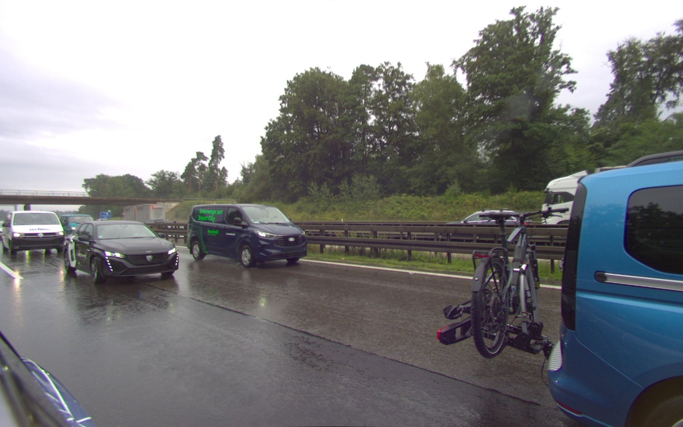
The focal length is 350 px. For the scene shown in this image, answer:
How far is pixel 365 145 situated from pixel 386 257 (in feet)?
150

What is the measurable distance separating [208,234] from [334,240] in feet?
14.4

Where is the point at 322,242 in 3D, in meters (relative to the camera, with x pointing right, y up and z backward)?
(-0.52, -1.13, -13.45)

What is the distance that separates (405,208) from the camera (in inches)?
1645

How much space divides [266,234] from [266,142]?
59.9 metres

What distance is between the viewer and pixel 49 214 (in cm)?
1703

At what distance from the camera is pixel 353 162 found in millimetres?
58657

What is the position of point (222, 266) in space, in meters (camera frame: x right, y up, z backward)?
(-3.61, -1.66, -11.24)

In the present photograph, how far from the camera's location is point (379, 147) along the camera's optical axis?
6213 cm

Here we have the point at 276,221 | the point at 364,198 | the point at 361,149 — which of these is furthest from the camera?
the point at 361,149

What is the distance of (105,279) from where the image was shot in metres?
8.65

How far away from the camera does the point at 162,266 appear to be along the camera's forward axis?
8.67 meters

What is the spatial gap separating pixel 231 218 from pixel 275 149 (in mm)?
58688

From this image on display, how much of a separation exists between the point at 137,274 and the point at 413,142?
160ft

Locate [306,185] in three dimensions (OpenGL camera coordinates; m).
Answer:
(-5.48, 4.78, -64.40)

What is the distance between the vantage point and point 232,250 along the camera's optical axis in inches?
431

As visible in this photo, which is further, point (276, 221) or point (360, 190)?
point (360, 190)

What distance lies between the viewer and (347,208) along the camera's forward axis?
158 feet

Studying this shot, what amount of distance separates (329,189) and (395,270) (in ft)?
165

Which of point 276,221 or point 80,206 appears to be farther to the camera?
point 80,206

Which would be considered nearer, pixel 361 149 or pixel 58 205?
pixel 361 149

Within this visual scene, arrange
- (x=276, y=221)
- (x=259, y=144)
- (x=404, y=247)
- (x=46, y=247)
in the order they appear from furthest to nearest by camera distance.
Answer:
(x=259, y=144)
(x=46, y=247)
(x=276, y=221)
(x=404, y=247)

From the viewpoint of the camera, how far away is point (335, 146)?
62.3m
